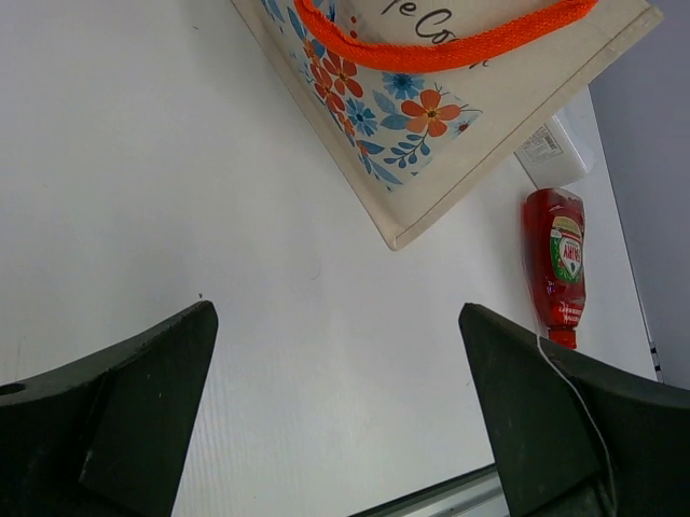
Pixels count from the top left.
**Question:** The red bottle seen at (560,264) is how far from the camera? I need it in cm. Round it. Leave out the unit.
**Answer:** 51

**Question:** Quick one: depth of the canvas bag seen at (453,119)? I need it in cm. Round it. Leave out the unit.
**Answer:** 30

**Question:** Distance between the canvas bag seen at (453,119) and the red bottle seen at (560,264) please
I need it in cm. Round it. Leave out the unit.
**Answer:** 30

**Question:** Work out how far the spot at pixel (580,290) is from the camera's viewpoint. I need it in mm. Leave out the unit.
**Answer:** 516

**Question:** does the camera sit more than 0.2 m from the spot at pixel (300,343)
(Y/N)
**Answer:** Y

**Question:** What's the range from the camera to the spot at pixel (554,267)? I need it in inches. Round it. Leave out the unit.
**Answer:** 20

